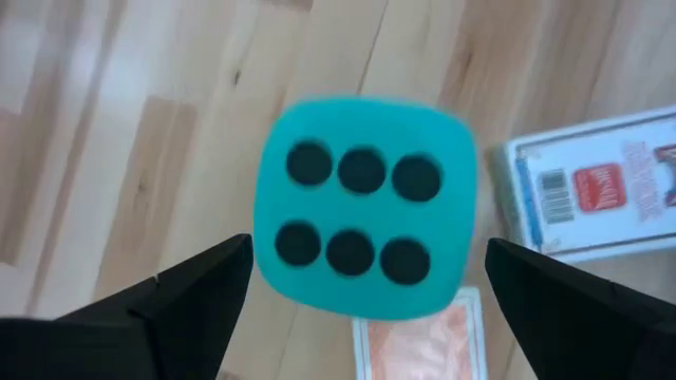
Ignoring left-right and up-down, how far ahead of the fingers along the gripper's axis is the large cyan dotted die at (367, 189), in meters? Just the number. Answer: 0.007
